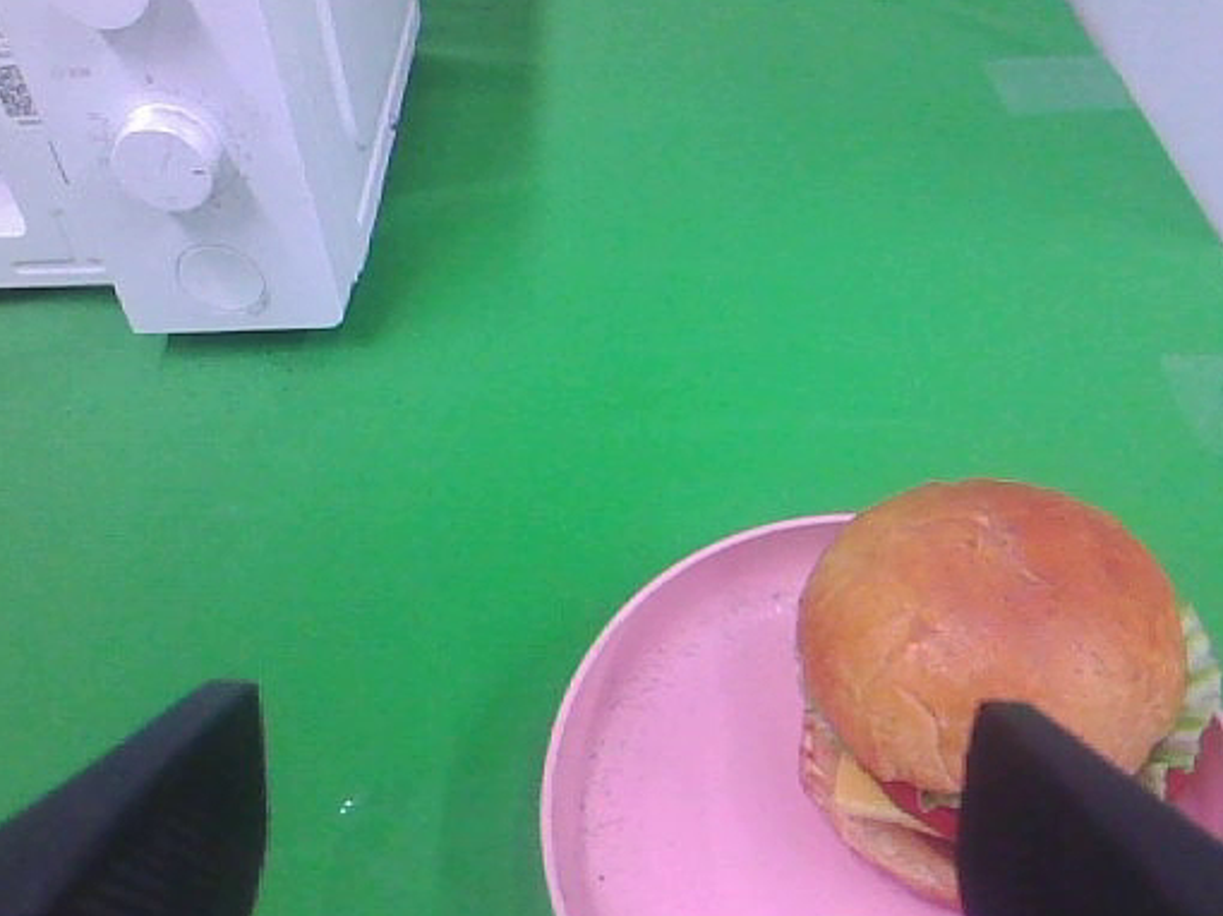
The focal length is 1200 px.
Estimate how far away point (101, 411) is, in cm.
50.3
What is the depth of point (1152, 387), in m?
0.489
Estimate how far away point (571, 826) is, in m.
0.364
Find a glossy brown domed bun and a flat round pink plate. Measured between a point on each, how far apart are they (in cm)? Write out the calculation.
Glossy brown domed bun: pixel (986, 627), depth ≈ 30.4 cm
Flat round pink plate: pixel (699, 893), depth ≈ 35.6 cm
Difference across the image ≈ 11.1 cm
Depth difference = 35.6 - 30.4 = 5.2 cm
Distance = √(difference across the image² + depth difference²) = √(11.1² + 5.2²) = 12.3 cm
